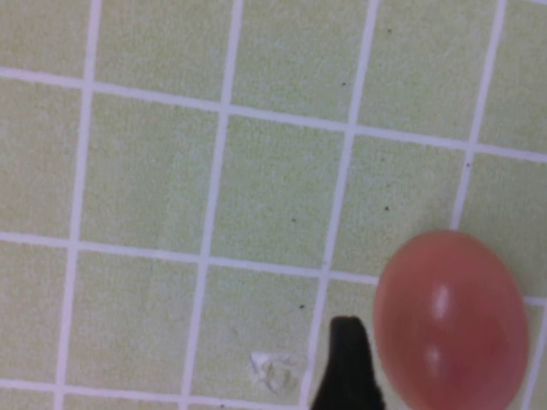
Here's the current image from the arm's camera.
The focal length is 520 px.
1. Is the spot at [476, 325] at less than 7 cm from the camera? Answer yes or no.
No.
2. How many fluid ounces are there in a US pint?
There are 16 US fluid ounces in a US pint.
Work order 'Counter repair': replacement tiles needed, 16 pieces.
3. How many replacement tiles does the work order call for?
The work order calls for 16 pieces.
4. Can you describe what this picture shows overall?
A glossy, reddish, egg-shaped object rests on a beige-green surface crossed by a grid of pale lines. A blurry black shape, probably part of the gripper, pokes in at the bottom beside it. The surface has a few dark specks and a small whitish mark.
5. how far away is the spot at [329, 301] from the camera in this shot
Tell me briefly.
About 17.6 cm.
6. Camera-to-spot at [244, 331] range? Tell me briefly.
About 17.6 cm from the camera.
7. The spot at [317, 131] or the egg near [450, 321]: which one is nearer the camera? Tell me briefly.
Closer: the egg near [450, 321]
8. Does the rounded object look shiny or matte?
Shiny
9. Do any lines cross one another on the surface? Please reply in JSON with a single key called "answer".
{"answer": "yes"}
